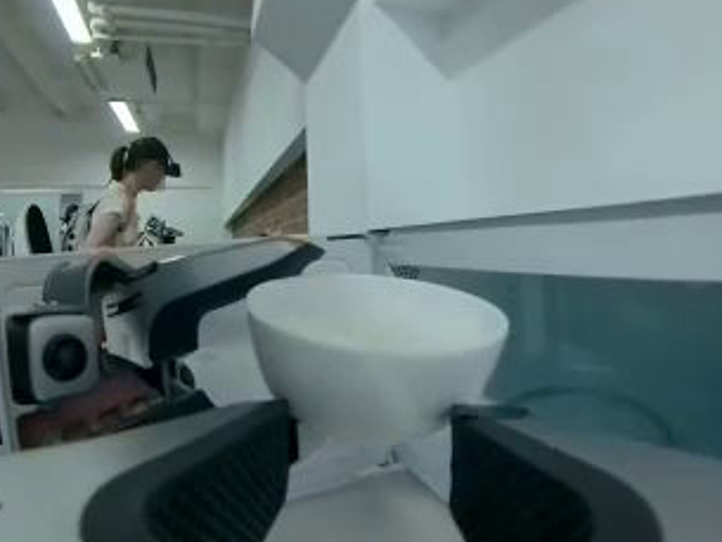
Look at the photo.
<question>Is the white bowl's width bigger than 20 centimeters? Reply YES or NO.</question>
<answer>NO.</answer>
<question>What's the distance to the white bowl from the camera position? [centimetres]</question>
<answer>Approx. 10.0 centimeters.</answer>
